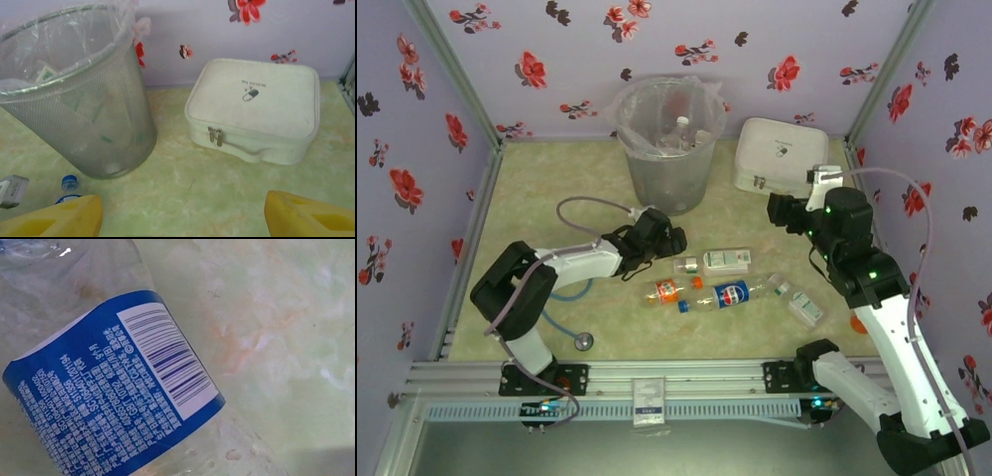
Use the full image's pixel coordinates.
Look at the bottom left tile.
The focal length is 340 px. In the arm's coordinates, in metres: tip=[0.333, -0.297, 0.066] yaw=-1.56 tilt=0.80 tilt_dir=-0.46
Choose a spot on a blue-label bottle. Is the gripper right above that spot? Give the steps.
Blue-label bottle: pixel (109, 393)
Spot straight below the gripper: (156, 473)
Error right in the picture ≈ -0.018 m
Error up in the picture ≈ 0.020 m
Picture right, in the arm's axes = (cos(yaw), sin(yaw)) = (cos(-1.56), sin(-1.56)) = (0.011, -1.000)
Picture up, in the arm's axes = (-sin(yaw), cos(yaw)) = (1.000, 0.011)
Move = error right * picture right + error up * picture up = -0.018 * (0.011, -1.000) + 0.020 * (1.000, 0.011) = (0.020, 0.018) m
Target = tip + move = (0.333, -0.297) + (0.020, 0.018) = (0.353, -0.279) m
Length of the move = sqrt(0.020^2 + 0.018^2) = 0.027 m
Lined up (within 0.02 m)? 0.027 >= 0.02, so no
